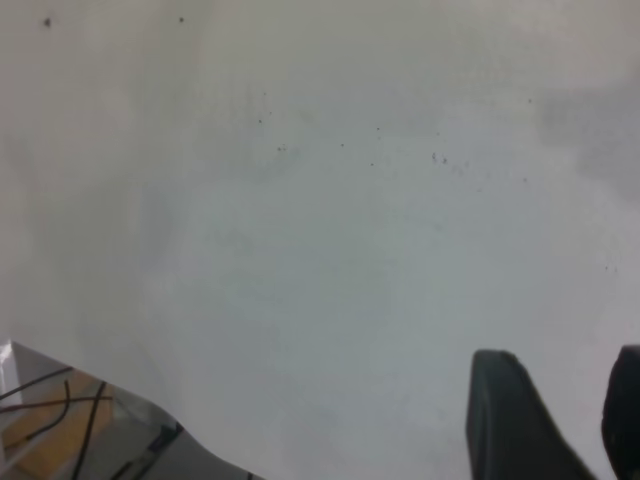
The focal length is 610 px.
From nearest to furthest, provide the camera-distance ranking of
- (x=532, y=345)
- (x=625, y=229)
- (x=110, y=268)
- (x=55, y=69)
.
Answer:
1. (x=625, y=229)
2. (x=532, y=345)
3. (x=55, y=69)
4. (x=110, y=268)

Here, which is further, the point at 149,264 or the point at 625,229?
the point at 149,264

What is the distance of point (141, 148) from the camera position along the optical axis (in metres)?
0.331

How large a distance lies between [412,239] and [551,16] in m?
0.110

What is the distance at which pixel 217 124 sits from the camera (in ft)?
1.001

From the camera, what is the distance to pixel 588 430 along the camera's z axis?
0.292 meters

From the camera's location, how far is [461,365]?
0.305m

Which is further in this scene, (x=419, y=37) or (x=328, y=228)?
(x=328, y=228)

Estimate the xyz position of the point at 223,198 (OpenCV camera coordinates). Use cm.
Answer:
(-4.8, -2.5, 32.3)

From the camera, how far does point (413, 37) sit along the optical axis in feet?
0.820

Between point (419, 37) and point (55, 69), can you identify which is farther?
point (55, 69)

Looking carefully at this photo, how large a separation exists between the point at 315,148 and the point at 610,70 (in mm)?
126

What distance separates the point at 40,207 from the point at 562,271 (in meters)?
0.304

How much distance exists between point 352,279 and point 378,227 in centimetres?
3.4

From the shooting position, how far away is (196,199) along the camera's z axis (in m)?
0.330

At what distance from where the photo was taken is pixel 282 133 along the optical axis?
11.50 inches

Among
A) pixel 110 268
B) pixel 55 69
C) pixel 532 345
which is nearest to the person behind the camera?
pixel 532 345

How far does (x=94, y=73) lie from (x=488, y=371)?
0.917ft

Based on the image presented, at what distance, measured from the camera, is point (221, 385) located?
38.3 centimetres

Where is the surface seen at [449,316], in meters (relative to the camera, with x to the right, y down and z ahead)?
(0.066, 0.035, 0.297)

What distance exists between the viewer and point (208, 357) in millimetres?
378

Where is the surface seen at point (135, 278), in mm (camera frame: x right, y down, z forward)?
(-110, 20, 375)

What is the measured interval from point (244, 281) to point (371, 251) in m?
0.081
